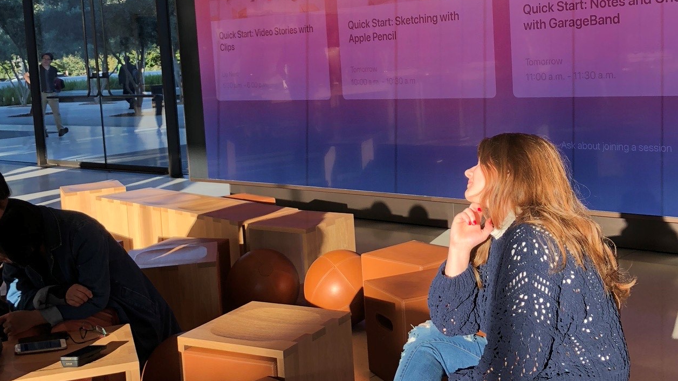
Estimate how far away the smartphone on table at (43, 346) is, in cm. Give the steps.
Endpoints: (14, 348), (67, 342)
Actual size ≈ 18.8 cm
Size in pixels = √((67 − 14)² + (348 − 342)²) = 53 px
Focal length ≈ 830 px
Depth = focal length × actual size ÷ size in pixels = 830 × 18.8 ÷ 53 = 294.4 cm
